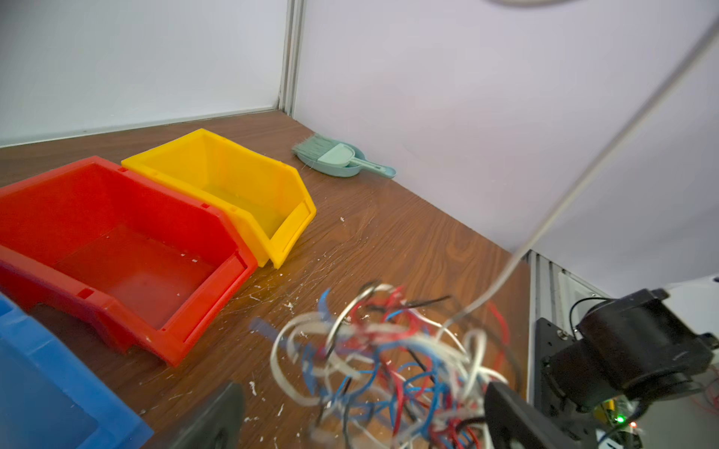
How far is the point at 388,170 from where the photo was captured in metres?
0.551

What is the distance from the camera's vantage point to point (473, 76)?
18.15 inches

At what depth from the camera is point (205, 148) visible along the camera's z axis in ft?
1.162

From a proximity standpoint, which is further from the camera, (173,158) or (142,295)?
(173,158)

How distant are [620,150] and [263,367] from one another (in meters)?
0.594

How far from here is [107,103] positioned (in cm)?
41.8

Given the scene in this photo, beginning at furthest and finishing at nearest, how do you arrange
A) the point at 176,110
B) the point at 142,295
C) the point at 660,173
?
the point at 176,110 > the point at 660,173 > the point at 142,295

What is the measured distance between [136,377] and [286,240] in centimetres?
17.7

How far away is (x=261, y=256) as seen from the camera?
28.7 cm

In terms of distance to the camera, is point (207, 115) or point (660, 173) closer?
point (660, 173)

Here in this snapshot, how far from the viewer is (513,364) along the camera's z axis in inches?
13.15

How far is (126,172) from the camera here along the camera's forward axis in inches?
9.92

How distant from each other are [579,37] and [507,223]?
0.296 meters

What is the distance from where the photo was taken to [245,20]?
522 millimetres

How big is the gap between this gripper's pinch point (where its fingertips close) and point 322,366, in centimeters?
18.1

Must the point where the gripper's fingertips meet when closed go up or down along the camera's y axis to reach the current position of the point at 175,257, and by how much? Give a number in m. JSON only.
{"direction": "up", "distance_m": 0.036}

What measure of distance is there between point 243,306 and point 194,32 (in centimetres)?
50.0

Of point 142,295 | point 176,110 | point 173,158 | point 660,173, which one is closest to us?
point 142,295

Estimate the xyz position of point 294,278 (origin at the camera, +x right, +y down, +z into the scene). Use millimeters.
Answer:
(-84, 41, 322)

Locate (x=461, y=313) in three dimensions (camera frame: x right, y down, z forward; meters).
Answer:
(0.148, 0.094, 0.367)

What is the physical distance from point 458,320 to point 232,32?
66.5cm

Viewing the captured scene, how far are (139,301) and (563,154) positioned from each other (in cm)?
64.1

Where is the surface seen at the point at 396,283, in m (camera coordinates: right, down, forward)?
(0.053, 0.054, 0.368)

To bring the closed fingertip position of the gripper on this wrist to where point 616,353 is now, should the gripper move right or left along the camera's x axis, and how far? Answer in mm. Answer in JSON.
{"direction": "right", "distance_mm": 250}

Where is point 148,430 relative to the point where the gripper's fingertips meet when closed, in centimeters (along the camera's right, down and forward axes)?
(-13.8, 6.2, 6.7)

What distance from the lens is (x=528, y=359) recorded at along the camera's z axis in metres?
0.349
